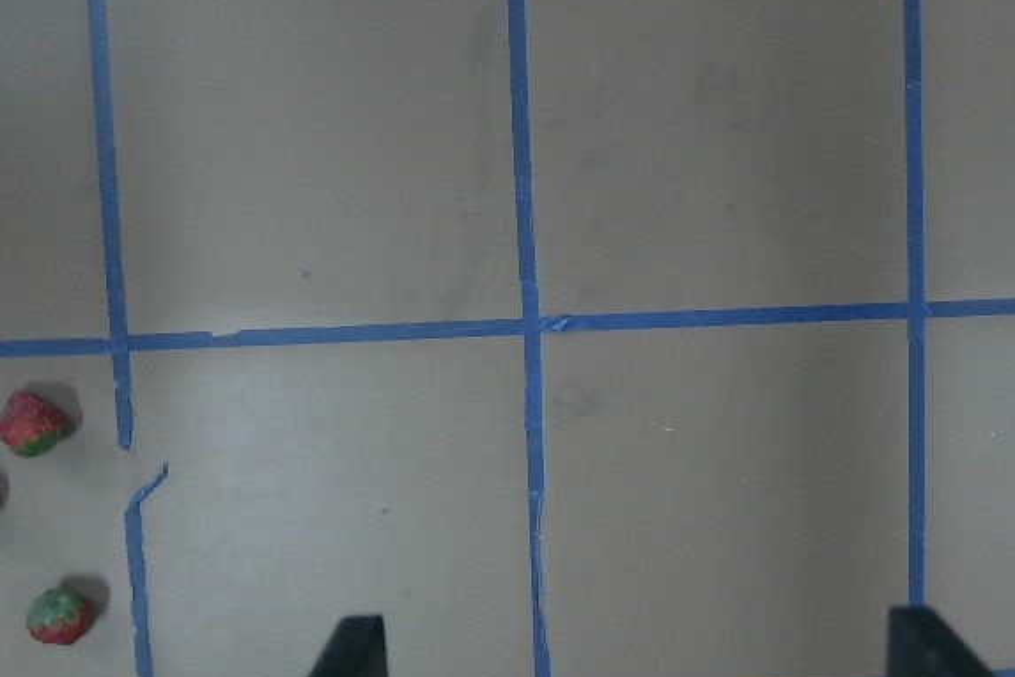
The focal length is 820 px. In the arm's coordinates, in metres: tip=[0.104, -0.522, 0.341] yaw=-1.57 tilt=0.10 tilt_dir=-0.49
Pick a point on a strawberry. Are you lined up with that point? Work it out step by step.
Strawberry: pixel (32, 424)
Where the gripper would land: (568, 422)
Gap right in the picture: about -0.311 m
Gap up in the picture: about 0.007 m
Picture right, in the arm's axes = (cos(yaw), sin(yaw)) = (cos(-1.57), sin(-1.57)) = (0.001, -1.000)
Picture up, in the arm's axes = (-sin(yaw), cos(yaw)) = (1.000, 0.001)
Move = gap right * picture right + gap up * picture up = -0.311 * (0.001, -1.000) + 0.007 * (1.000, 0.001) = (0.007, 0.311) m
New position = tip + move = (0.104, -0.522) + (0.007, 0.311) = (0.111, -0.211) m
Length of the move = sqrt(0.007^2 + 0.311^2) = 0.311 m
Lined up (within 0.02 m)? 0.311 >= 0.02, so no
